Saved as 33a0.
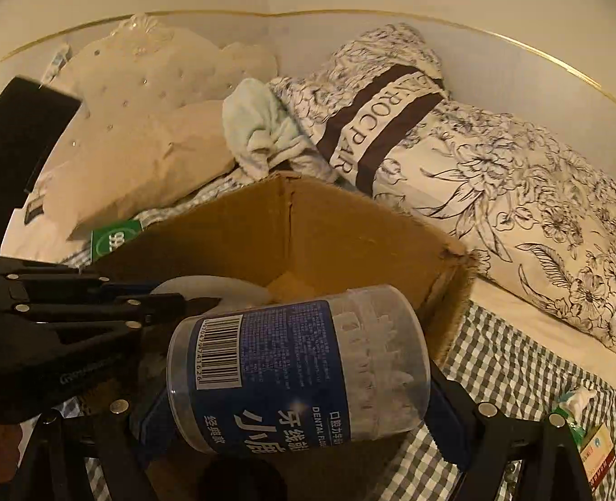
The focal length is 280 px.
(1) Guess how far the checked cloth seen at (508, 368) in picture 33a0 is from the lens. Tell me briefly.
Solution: Depth: 27.5 cm.
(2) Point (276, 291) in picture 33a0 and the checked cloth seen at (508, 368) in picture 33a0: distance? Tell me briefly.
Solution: About 33.2 cm, straight-line.
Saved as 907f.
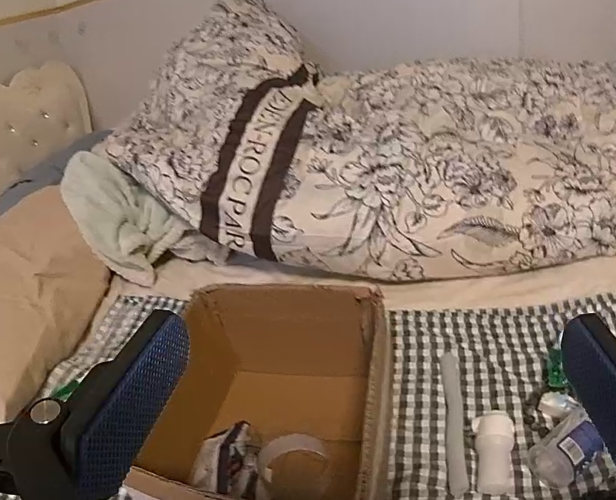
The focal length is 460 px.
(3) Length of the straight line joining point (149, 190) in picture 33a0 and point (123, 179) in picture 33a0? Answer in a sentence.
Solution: They're about 5.5 cm apart.
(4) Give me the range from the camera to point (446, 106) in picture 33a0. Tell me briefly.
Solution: Roughly 45.4 cm.
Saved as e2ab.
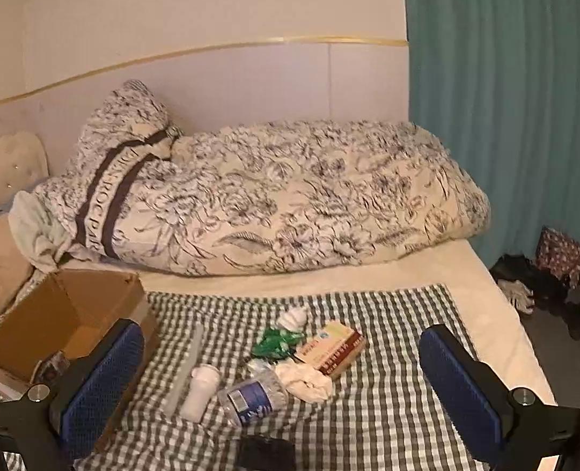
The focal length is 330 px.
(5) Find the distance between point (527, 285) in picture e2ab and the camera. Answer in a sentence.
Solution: The depth is 146.2 cm.
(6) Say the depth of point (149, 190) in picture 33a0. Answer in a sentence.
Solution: The depth is 43.6 cm.
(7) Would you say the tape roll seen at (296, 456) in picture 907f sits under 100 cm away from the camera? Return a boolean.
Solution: True
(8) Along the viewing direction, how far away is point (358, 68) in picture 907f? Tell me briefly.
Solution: Around 133.0 cm.
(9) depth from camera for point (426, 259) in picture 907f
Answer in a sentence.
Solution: Point (426, 259) in picture 907f sits about 70.1 cm away.
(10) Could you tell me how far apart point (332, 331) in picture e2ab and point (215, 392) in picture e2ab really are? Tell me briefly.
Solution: Straight line: 22.3 cm.
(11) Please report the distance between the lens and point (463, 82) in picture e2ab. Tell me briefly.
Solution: Maybe 121.7 cm.
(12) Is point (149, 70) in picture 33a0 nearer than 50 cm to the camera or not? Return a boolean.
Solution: False
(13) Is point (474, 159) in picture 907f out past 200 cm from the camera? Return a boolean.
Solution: False
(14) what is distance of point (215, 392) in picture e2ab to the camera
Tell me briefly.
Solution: Close to 48.2 cm.
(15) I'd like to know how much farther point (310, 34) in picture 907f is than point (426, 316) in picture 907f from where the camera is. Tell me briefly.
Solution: About 65.3 cm.
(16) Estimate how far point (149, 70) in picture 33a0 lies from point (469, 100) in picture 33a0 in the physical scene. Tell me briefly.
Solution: About 133.4 cm, straight-line.
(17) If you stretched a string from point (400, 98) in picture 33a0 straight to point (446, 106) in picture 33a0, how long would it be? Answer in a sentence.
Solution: It's about 11.2 cm.
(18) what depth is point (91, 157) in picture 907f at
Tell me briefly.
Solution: Roughly 87.1 cm from the viewpoint.
